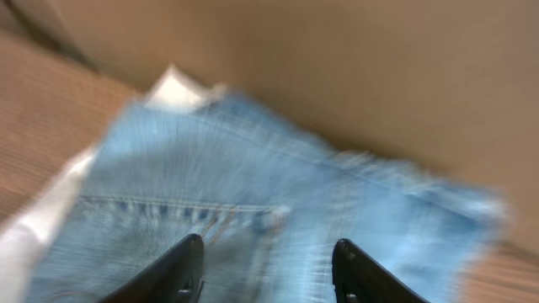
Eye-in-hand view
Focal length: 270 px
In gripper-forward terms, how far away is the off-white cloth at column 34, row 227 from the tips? 60 millimeters
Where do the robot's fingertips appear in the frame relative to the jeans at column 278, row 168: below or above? below
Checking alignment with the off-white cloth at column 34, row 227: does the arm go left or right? left
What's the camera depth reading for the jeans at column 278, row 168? 163 millimeters
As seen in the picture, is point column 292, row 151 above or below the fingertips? above
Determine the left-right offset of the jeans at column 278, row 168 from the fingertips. 6 millimeters to the right
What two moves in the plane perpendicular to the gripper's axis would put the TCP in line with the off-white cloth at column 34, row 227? 146 millimeters to the left, then 45 millimeters down
